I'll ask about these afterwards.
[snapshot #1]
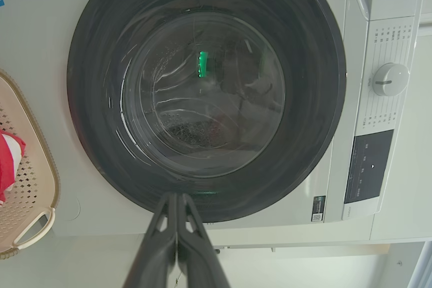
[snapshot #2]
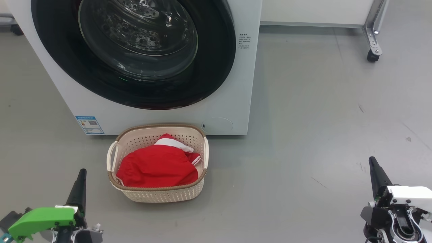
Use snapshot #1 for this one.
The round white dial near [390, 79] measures 5 centimeters across.
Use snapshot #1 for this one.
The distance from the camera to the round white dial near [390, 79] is 36 centimeters.
